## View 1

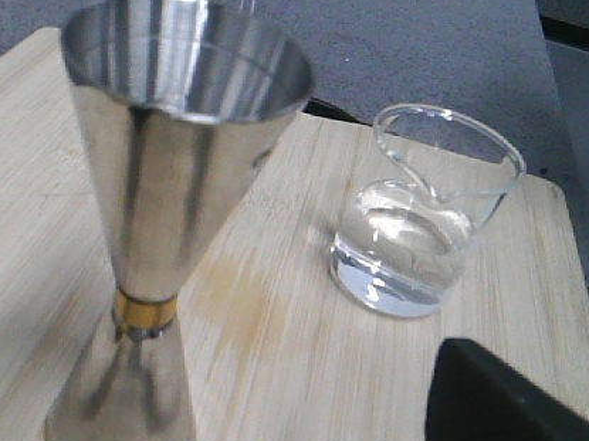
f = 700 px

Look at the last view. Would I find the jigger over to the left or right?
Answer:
Left
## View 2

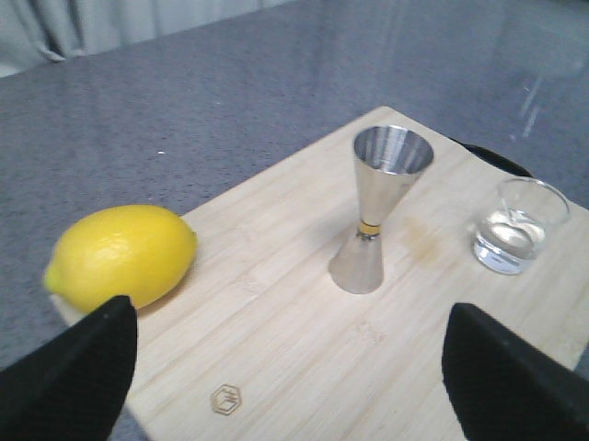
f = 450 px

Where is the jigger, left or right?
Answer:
Right
